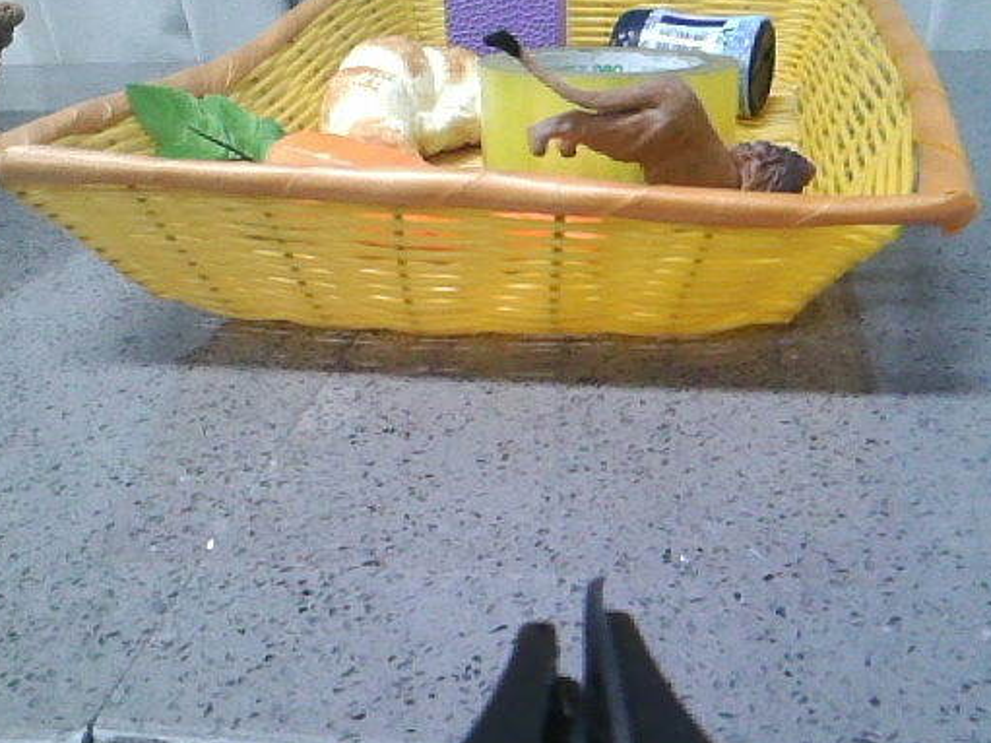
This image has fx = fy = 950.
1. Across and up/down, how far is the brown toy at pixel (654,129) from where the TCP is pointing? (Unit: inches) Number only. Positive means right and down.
(+1, -2)
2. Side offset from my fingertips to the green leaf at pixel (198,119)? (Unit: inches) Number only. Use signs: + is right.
-6
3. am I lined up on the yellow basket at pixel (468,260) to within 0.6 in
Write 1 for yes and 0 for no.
0
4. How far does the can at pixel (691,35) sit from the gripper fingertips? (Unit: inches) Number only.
17
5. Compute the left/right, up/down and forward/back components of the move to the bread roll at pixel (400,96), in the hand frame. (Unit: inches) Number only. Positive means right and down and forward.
(-3, -2, +15)
